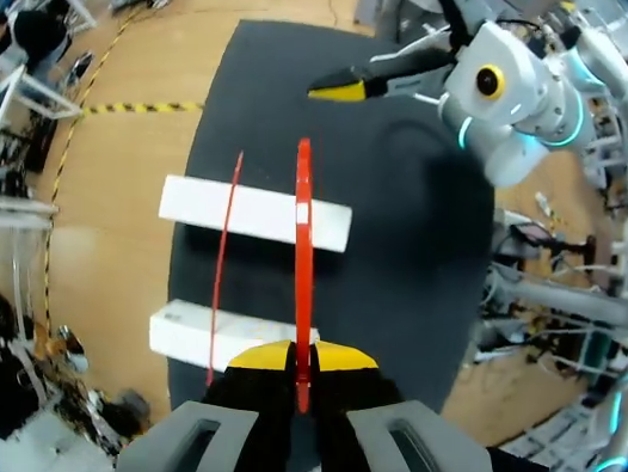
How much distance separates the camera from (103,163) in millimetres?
1094

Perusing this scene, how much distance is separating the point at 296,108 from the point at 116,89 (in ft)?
5.318

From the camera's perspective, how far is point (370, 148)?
0.471 metres

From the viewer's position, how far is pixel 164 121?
114.3cm

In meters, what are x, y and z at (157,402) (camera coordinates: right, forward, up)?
(-1.001, 1.134, -1.081)

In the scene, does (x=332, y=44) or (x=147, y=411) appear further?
(x=147, y=411)

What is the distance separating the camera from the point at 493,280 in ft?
3.390

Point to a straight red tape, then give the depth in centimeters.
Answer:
(221, 253), 33.1 centimeters

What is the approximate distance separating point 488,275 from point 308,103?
3.898 ft

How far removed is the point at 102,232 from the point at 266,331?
4.500 ft

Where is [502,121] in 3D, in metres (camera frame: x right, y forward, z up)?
(0.143, 0.137, 0.086)

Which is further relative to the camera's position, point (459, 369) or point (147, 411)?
point (147, 411)

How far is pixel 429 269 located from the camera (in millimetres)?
484

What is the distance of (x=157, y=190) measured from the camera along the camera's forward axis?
3.744 ft

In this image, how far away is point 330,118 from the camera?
46.3 cm

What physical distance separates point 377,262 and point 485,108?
0.363 metres

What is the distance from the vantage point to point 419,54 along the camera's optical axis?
0.514 feet
